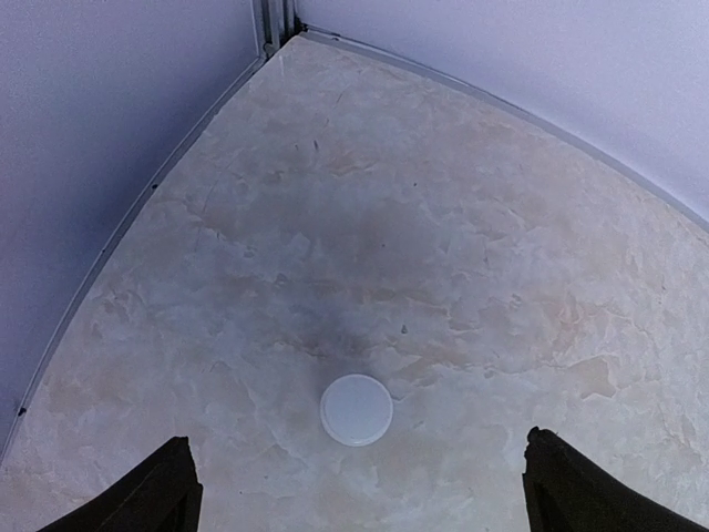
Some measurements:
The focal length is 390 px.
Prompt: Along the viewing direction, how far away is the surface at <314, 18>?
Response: The depth is 0.355 m.

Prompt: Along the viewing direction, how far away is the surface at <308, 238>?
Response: The depth is 0.247 m.

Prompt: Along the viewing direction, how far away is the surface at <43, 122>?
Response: The depth is 0.181 m.

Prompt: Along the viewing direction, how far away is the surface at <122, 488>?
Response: The depth is 0.064 m.

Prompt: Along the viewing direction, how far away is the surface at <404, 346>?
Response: The depth is 0.225 m.

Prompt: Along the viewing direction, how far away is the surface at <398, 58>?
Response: The depth is 0.351 m.

